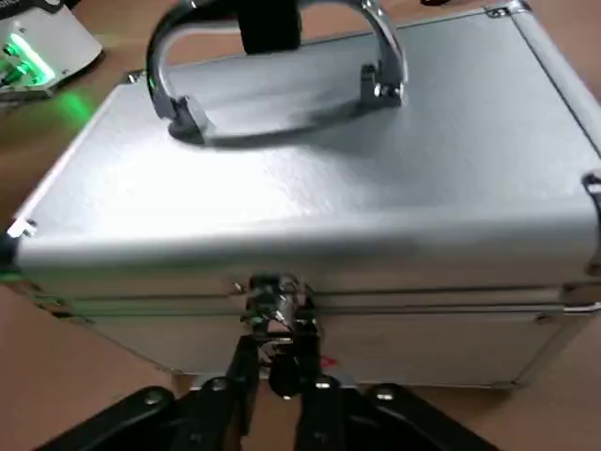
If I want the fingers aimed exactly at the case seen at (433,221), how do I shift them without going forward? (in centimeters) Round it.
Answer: right 5 centimetres, then up 6 centimetres
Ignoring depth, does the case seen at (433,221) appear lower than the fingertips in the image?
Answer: no
